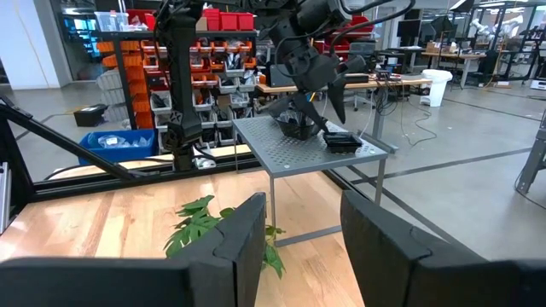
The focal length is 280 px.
### Give me the depth of the point at (113, 72).
2.42 meters

### Identify whichever of the point at (204, 34) and the point at (318, 228) lies farther from the camera.
the point at (204, 34)

### Depth to the point at (49, 95), please.
4.69 meters

### the depth at the point at (194, 83)?
2.15 meters

### Which one's nearer, the point at (223, 234) or the point at (415, 174)?
the point at (223, 234)

### Quick check: how far is the point at (415, 174) from the point at (318, 228)?
2.31 meters

### What distance separates the point at (113, 72) from the point at (49, 95)?
3.35 meters

### How much is the distance from the point at (204, 34) to the point at (194, 83)?
0.37 meters

